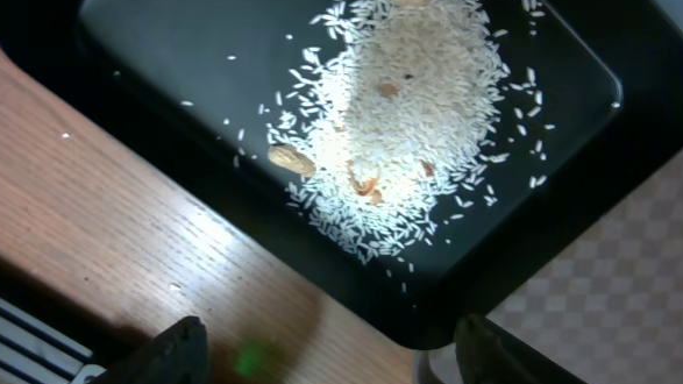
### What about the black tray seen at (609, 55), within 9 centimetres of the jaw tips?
No.

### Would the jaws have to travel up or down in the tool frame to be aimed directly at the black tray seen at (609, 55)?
Up.

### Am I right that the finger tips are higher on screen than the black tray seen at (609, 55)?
No.

